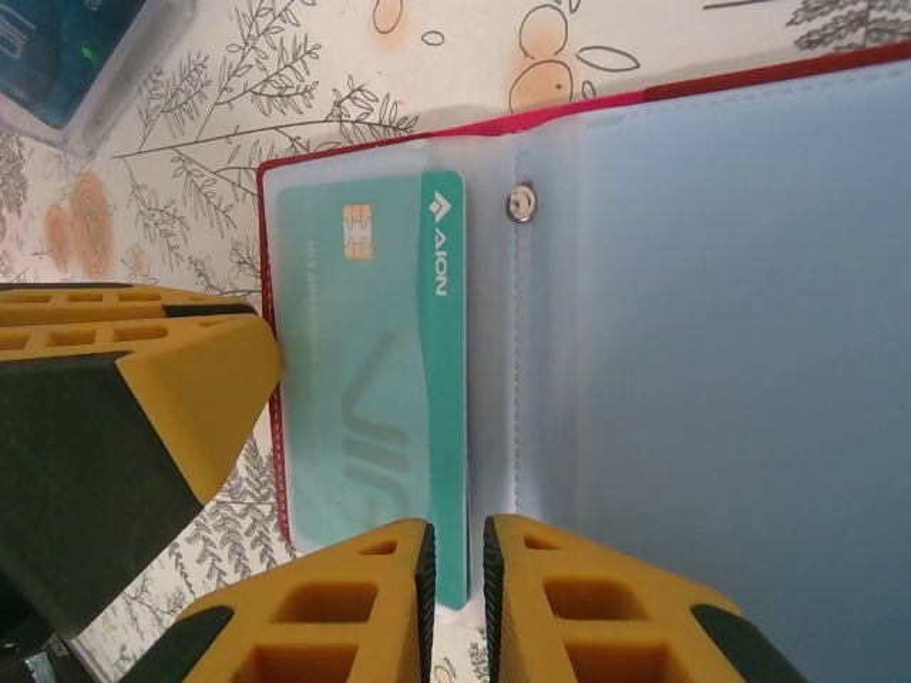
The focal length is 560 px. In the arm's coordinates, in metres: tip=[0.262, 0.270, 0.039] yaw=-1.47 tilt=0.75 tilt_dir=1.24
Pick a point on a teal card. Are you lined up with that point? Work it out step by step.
Teal card: at (367, 252)
Spot straight below the gripper: (535, 497)
Gap right in the image ≈ -0.034 m
Gap up in the image ≈ 0.049 m
Image right, in the arm's axes = (cos(yaw), sin(yaw)) = (cos(-1.47), sin(-1.47)) = (0.101, -0.995)
Image up, in the arm's axes = (-sin(yaw), cos(yaw)) = (0.995, 0.101)
Move = gap right × image right + gap up × image up = -0.034 × (0.101, -0.995) + 0.049 × (0.995, 0.101) = (0.045, 0.039) m
Target = tip + move = (0.262, 0.270) + (0.045, 0.039) = (0.307, 0.309) m
Length of the move = √(0.045² + 0.039²) = 0.060 m
Lined up (within 0.02 m)? 0.060 ≥ 0.02, so no
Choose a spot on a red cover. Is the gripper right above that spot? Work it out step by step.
Red cover: at (890, 53)
Spot straight below the gripper: (535, 497)
Gap right in the image ≈ 0.049 m
Gap up in the image ≈ 0.073 m
Image right, in the arm's axes = (cos(yaw), sin(yaw)) = (cos(-1.47), sin(-1.47)) = (0.101, -0.995)
Image up, in the arm's axes = (-sin(yaw), cos(yaw)) = (0.995, 0.101)
Move = gap right × image right + gap up × image up = 0.049 × (0.101, -0.995) + 0.073 × (0.995, 0.101) = (0.078, -0.041) m
Target = tip + move = (0.262, 0.270) + (0.078, -0.041) = (0.340, 0.229) m
Length of the move = √(0.078² + (-0.041)²) = 0.088 m
Lined up (within 0.02 m)? 0.088 ≥ 0.02, so no
